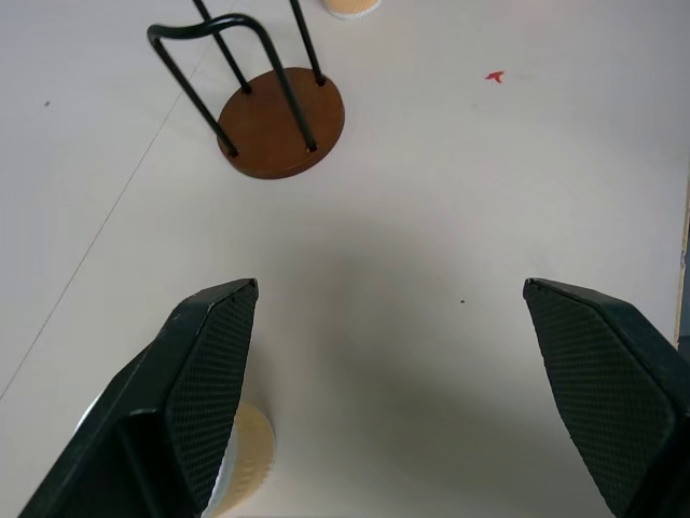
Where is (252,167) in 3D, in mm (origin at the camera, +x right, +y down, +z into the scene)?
(-72, -72, 330)

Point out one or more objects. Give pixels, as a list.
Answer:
- cup (249,464)

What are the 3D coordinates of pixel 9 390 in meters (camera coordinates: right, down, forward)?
(-0.258, 0.099, 0.322)

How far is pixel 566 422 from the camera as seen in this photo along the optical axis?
0.084 metres

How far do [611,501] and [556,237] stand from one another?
224mm

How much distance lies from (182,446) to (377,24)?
0.387m

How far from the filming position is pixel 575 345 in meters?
0.081

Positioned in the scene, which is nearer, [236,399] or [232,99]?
[236,399]

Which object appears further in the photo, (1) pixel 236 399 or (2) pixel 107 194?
(2) pixel 107 194

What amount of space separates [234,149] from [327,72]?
104 millimetres

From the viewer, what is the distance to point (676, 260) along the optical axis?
0.251 m

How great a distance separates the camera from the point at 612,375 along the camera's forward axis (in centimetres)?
6.9

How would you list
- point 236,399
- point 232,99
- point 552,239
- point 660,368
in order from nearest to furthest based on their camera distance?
1. point 660,368
2. point 236,399
3. point 552,239
4. point 232,99

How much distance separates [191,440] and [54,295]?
35.2 centimetres

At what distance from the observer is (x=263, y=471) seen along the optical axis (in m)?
0.249

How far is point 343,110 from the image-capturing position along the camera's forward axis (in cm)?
33.5

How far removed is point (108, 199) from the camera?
0.365 m

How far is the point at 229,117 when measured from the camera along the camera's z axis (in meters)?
0.355
